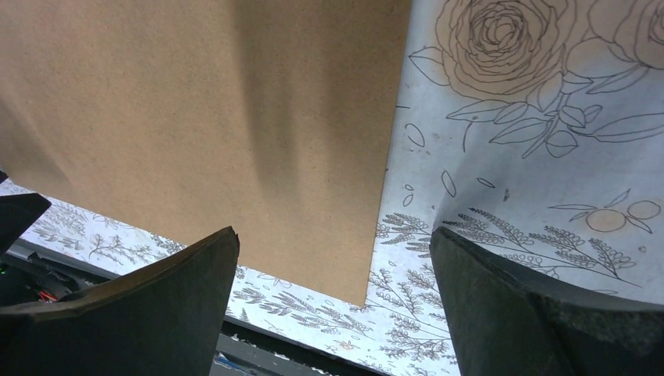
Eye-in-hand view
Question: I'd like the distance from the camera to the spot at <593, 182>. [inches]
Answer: The camera is 4.5 inches from the spot at <593, 182>.

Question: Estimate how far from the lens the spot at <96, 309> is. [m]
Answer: About 0.063 metres.

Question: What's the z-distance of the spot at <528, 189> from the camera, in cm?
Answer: Close to 12.5 centimetres.

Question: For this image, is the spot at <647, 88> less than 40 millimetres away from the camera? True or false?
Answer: False.

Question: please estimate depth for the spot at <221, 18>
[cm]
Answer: Roughly 12.7 centimetres from the viewpoint.

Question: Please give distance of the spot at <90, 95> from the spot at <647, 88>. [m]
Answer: The distance is about 0.236 metres.

